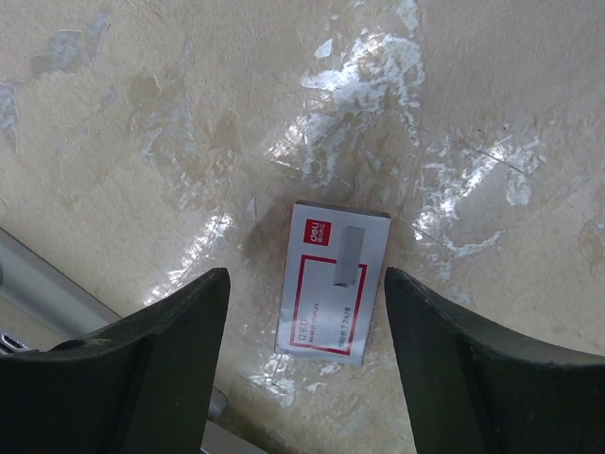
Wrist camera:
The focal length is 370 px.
Figure out whether the spot at 415,289 or the spot at 351,318 is nearer the camera.
A: the spot at 415,289
B: the spot at 351,318
A: the spot at 415,289
Let me know the depth of the small pink-and-white card at 336,281.
A: 23.8 cm
B: 10.0 cm
C: 15.4 cm
C: 15.4 cm
What distance is there between the spot at 415,289 and the small pink-and-white card at 336,281?
A: 14.1 cm
B: 6.5 cm
C: 9.5 cm
D: 4.4 cm
D: 4.4 cm
So how far is the spot at 164,124 from the spot at 547,133?
A: 53.5 cm
B: 28.6 cm
C: 15.3 cm
C: 15.3 cm
How far does the spot at 293,318 lie from the point of view of this shot?
A: 8.7 cm
B: 16.0 cm
C: 54.1 cm
D: 29.4 cm
B: 16.0 cm
How far does the camera sit from the spot at 9,330?
A: 8.6 cm
B: 15.1 cm
B: 15.1 cm
Distance from camera to the spot at 164,124: does it exceed 20 cm?
A: No
B: Yes
A: No
What's the distance to the spot at 522,220 from the camera position?
A: 61.0 cm
B: 30.5 cm
C: 15.3 cm
D: 7.6 cm
C: 15.3 cm
